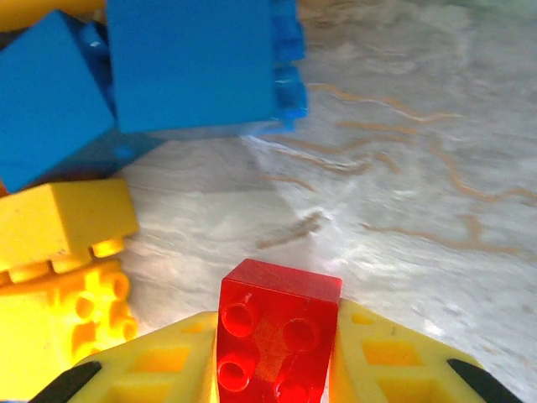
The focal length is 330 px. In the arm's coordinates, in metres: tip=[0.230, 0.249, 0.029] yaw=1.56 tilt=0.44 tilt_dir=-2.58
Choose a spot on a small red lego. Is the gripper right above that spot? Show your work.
Small red lego: at (277, 323)
Going straight down, the gripper lands at: (273, 326)
Gap right in the image ≈ 0.004 m
Gap up in the image ≈ 0.006 m
Image right, in the arm's axes = (cos(yaw), sin(yaw)) = (cos(1.56), sin(1.56)) = (0.011, 1.000)
Image up, in the arm's axes = (-sin(yaw), cos(yaw)) = (-1.000, 0.011)
Move = gap right × image right + gap up × image up = 0.004 × (0.011, 1.000) + 0.006 × (-1.000, 0.011) = (-0.006, 0.004) m
New position = tip + move = (0.230, 0.249) + (-0.006, 0.004) = (0.224, 0.253) m
Distance to move = √((-0.006)² + 0.004²) = 0.007 m
Lined up (within 0.02 m)? 0.007 < 0.02, so yes
